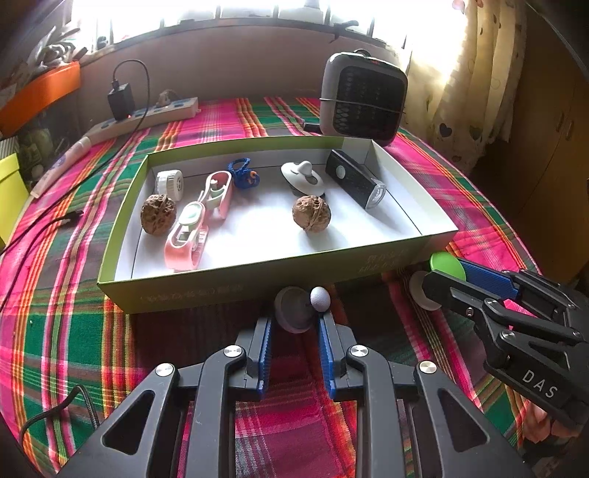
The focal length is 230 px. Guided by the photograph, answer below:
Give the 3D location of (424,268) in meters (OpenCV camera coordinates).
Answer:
(0.104, 0.015, 0.160)

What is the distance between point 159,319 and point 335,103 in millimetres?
292

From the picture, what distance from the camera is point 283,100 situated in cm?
43.1

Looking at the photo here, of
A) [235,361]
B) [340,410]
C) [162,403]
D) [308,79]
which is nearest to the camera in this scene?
[162,403]

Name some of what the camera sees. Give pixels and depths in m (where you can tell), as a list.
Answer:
- power strip [147,116]
- grey fan heater [363,97]: 0.234 m
- white knob [295,313]: 0.111 m
- black lamp [355,180]: 0.193 m
- black charger [120,99]
- grey-white dome [304,178]: 0.181 m

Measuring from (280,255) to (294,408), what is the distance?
9.7 cm

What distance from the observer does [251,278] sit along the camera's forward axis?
0.364 feet

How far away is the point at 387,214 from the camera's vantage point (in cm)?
19.6

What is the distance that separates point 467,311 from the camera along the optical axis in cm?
9.0

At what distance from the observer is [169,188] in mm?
160

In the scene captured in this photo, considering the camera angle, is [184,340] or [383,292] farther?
[383,292]

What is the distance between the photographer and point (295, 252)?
0.516ft

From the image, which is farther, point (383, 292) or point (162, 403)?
point (383, 292)

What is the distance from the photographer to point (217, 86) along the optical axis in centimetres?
41.7

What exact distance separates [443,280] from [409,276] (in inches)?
1.78

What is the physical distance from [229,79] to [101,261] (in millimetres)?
505

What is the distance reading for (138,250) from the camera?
0.460ft

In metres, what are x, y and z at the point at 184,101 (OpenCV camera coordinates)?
(-0.213, -0.289, 0.333)
